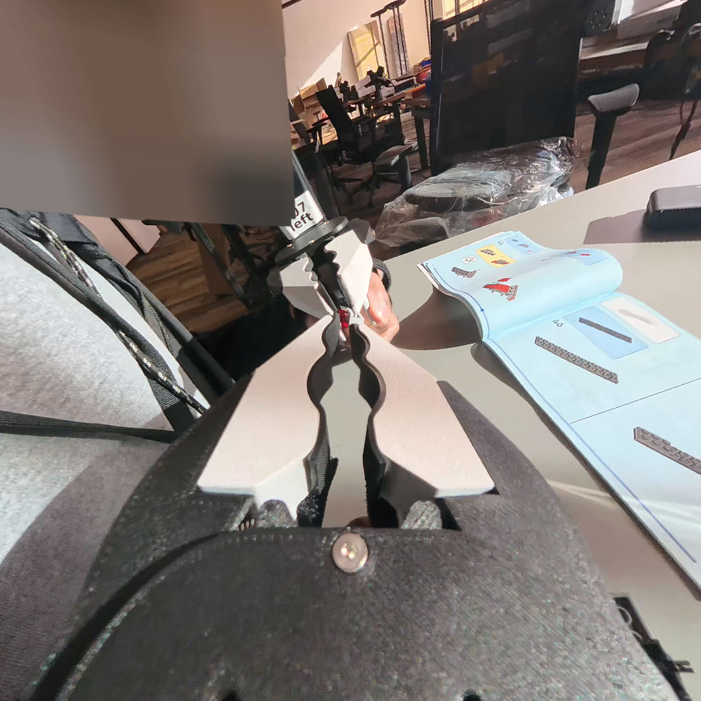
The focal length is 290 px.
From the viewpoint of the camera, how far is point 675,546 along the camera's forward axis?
149mm

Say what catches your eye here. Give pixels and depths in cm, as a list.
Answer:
- grey table (417, 273): 40.4 cm
- open instruction booklet (569, 341): 24.9 cm

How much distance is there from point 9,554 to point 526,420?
10.98 inches

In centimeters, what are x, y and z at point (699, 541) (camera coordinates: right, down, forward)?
(17.5, 9.6, 14.8)

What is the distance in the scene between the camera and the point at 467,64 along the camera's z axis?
39.64 inches

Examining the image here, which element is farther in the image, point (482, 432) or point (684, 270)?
point (684, 270)

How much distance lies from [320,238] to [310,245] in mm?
11

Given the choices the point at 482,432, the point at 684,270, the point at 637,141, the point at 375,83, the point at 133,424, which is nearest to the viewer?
the point at 482,432

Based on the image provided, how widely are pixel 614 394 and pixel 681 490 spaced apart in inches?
2.60

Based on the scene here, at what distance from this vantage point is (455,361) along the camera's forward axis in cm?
27.8

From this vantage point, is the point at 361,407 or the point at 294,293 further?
the point at 361,407

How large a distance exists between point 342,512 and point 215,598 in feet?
0.612

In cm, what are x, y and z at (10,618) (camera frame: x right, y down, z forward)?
(-11.7, 9.2, 10.1)

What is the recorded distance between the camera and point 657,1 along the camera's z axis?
2.354 ft

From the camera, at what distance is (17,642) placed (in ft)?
0.330

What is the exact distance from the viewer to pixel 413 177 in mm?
3319

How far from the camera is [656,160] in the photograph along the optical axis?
204.8 centimetres

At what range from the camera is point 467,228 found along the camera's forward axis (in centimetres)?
79.3
